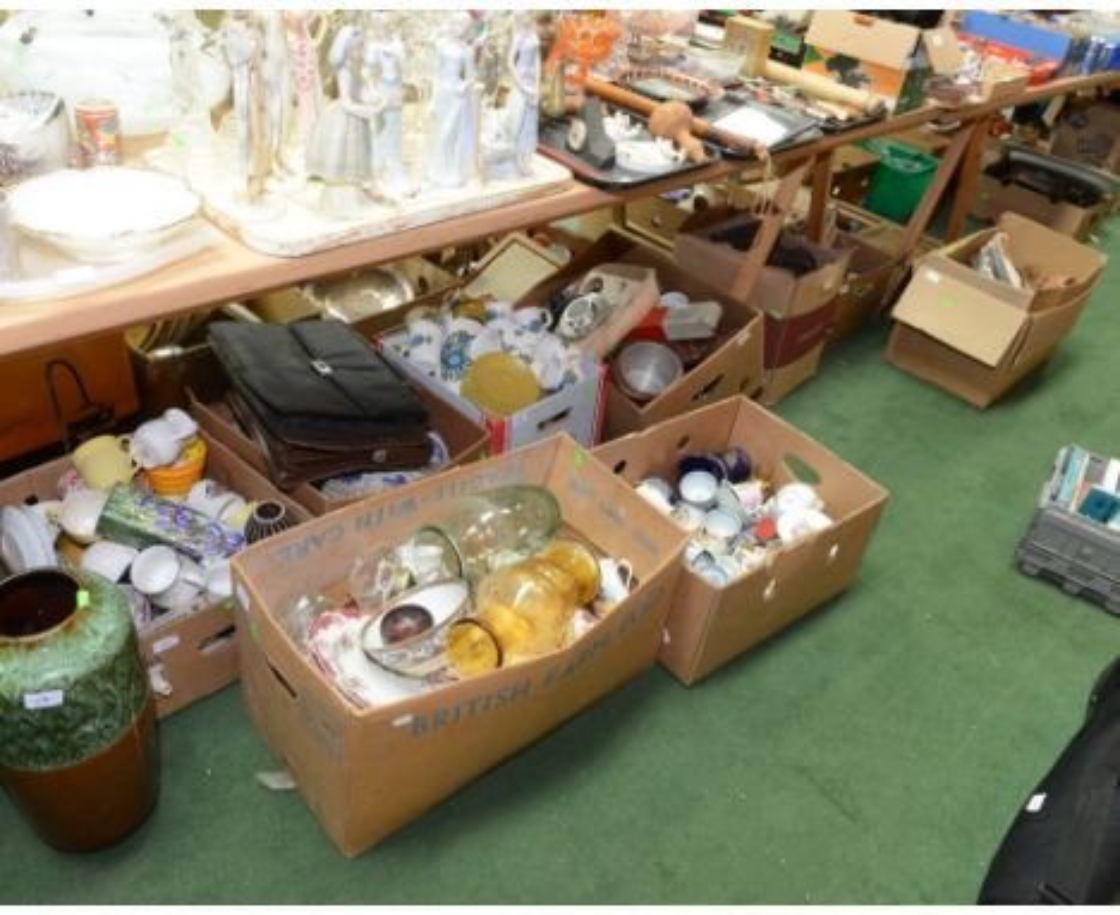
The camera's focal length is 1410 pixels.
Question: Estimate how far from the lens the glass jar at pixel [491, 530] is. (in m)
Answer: 2.1

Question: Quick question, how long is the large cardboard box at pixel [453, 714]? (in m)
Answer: 0.6

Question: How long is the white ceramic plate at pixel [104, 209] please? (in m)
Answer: 0.2

